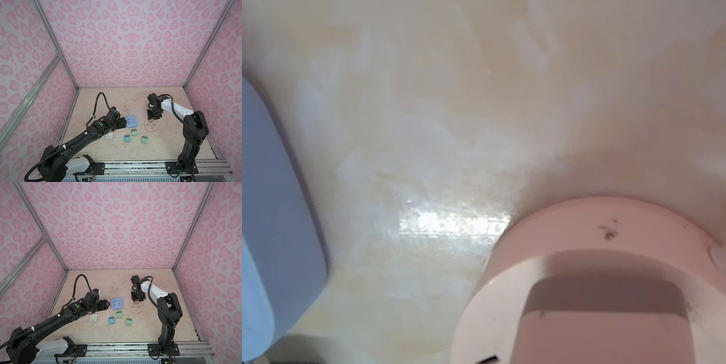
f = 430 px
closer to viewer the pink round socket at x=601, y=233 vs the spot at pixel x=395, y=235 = The pink round socket at x=601, y=233.
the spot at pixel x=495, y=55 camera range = 13.2 cm.
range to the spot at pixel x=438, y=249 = 16.8 cm.
